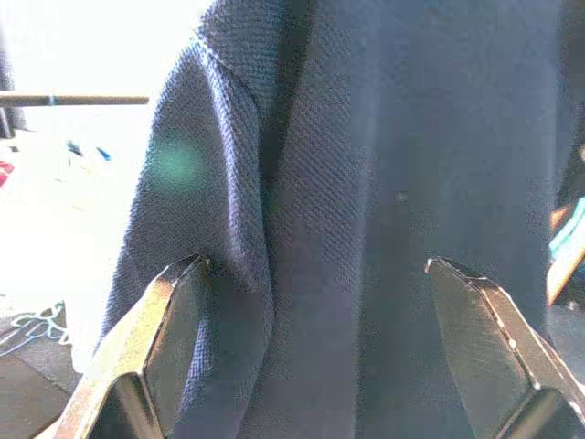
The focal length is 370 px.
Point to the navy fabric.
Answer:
(366, 183)

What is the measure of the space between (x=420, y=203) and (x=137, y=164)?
84 mm

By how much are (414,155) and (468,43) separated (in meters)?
0.037

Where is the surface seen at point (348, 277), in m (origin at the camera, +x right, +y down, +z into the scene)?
(0.014, 0.016, 0.100)

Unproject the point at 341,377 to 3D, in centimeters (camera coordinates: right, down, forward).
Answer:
(1.4, 5.0, 11.6)

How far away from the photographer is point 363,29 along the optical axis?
0.087 metres

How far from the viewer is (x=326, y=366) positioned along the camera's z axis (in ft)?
0.371

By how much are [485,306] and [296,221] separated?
4.7cm

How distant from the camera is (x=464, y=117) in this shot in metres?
0.118

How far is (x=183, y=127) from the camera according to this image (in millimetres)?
89

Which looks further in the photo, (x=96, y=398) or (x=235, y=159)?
(x=235, y=159)

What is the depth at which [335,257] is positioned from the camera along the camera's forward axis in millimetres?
97

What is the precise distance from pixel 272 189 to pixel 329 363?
5.8 centimetres

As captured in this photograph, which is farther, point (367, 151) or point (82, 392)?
point (367, 151)

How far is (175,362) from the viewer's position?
78 millimetres

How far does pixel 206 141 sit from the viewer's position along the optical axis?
0.090 metres

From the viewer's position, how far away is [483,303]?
0.081 m

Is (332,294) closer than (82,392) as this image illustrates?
No
